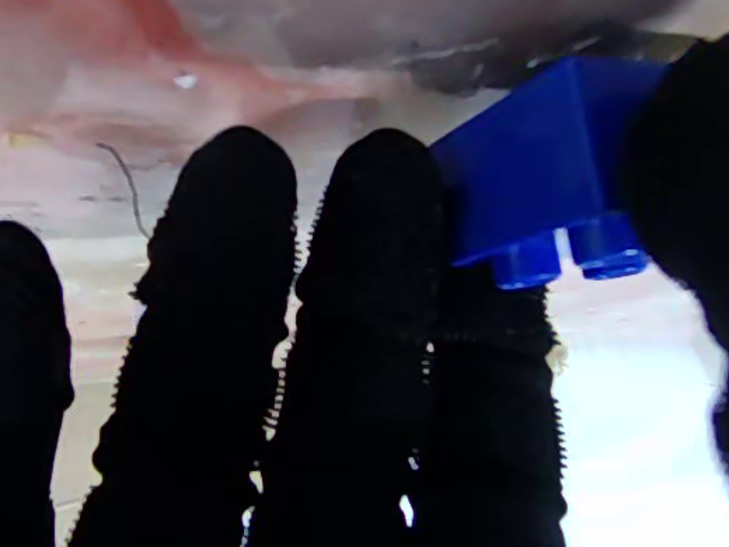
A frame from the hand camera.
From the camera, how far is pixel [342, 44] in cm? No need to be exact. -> 10 centimetres.
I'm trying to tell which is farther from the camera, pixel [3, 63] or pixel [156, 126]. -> Pixel [156, 126].
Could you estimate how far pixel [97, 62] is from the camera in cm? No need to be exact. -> 9 centimetres.
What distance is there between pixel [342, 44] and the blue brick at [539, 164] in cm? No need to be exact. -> 3 centimetres.
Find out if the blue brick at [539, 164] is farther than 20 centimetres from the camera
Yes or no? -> No.
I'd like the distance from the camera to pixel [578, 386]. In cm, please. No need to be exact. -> 58 centimetres.
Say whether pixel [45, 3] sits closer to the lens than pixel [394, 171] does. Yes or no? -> Yes.
